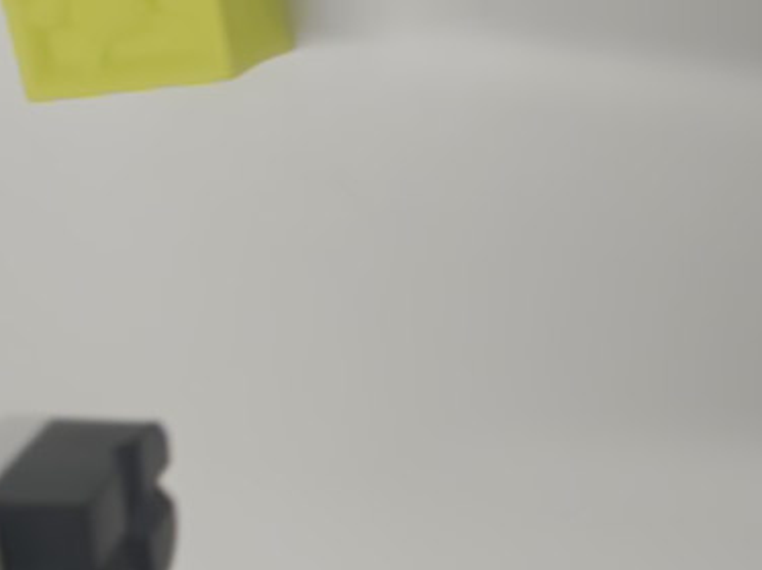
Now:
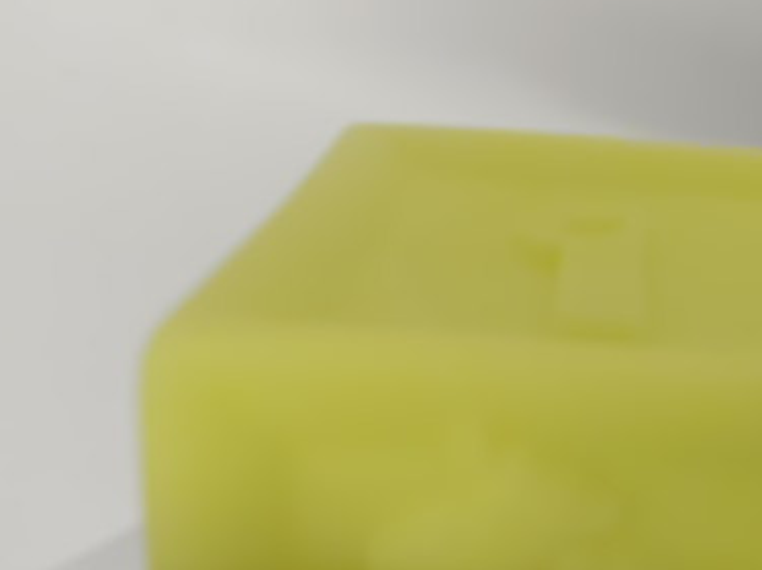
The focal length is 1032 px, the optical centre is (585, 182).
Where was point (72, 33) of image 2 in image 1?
out of view
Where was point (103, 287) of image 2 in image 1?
out of view
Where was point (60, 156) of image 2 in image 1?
out of view
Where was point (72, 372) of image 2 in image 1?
out of view
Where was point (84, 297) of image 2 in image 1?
out of view
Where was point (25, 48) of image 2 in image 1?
out of view
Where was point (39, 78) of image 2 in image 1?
out of view
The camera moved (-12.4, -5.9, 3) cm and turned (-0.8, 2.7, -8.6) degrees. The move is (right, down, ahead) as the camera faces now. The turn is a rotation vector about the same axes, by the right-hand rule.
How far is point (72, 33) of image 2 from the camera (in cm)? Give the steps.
In image 1: out of view, so can't triangulate
Depth by eye ≈ 27.0 cm
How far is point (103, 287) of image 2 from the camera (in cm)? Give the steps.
In image 1: out of view, so can't triangulate
Depth by eye ≈ 28.8 cm
